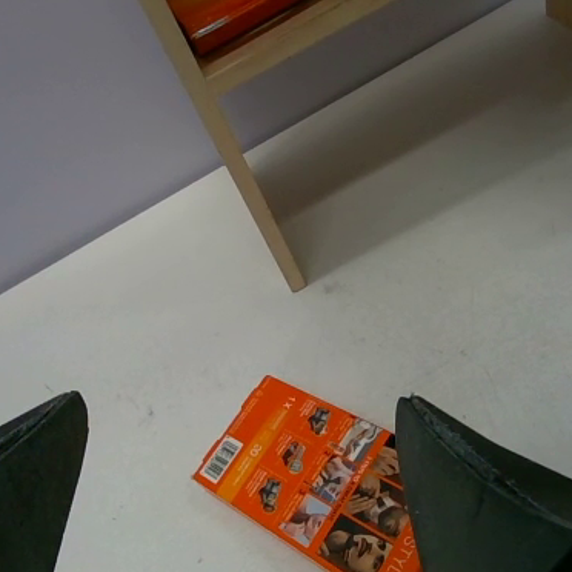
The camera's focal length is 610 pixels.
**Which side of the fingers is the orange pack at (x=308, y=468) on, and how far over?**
3.4 centimeters to the right

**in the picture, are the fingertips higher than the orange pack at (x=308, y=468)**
yes

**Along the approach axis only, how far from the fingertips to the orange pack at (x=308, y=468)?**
11.1 centimeters

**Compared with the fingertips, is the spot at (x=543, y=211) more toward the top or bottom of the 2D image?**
top

